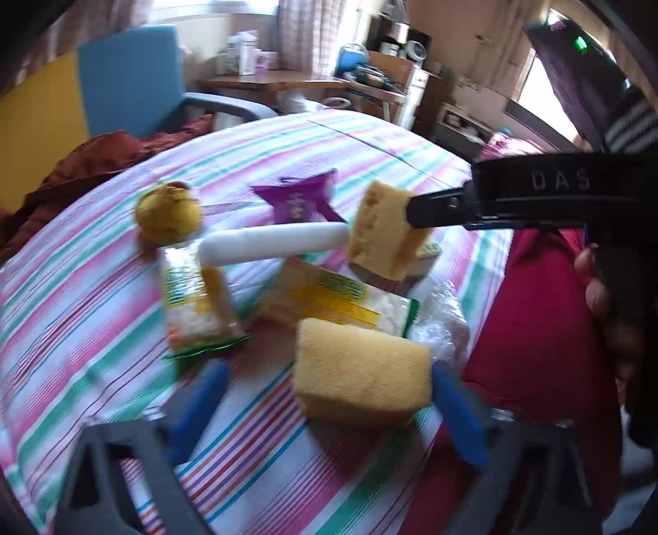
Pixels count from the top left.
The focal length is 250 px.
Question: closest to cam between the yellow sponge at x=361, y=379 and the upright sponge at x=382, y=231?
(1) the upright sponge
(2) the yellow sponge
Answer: (2)

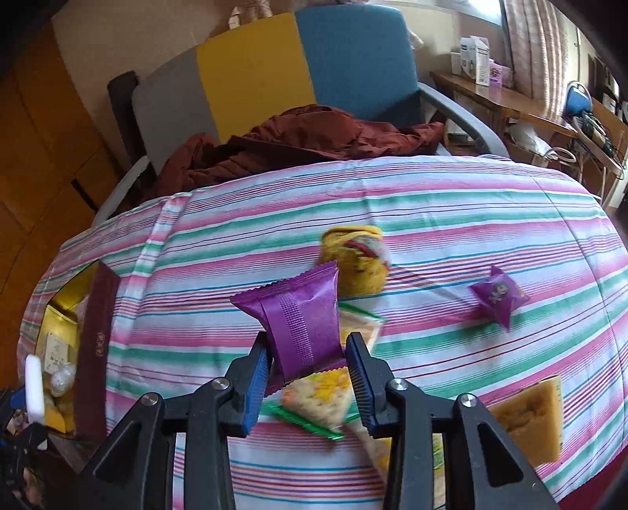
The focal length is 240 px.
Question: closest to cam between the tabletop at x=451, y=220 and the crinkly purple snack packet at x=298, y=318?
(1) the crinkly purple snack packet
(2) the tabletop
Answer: (1)

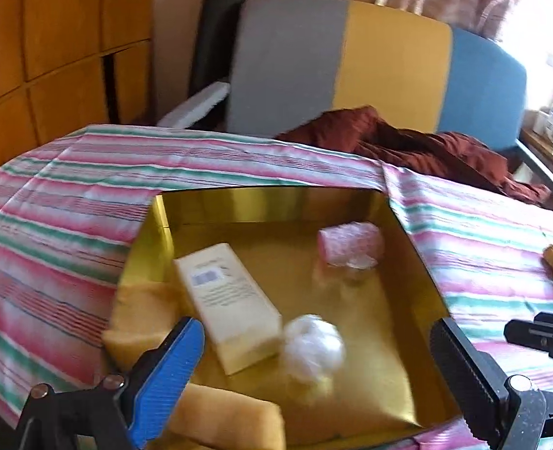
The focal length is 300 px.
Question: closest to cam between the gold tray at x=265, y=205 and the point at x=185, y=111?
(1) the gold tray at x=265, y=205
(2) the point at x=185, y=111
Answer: (1)

